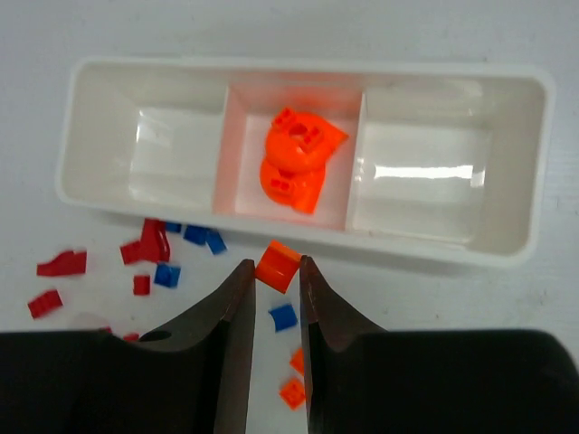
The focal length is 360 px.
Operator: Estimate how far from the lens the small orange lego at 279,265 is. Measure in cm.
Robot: 14.4 centimeters
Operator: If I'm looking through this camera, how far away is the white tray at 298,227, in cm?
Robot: 19.1 centimeters
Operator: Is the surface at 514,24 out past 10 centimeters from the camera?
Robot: yes
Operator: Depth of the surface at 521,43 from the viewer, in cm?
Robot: 22.6 centimeters
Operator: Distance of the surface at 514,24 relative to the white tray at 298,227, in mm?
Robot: 194 millimeters
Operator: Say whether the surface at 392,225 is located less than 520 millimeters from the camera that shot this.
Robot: yes
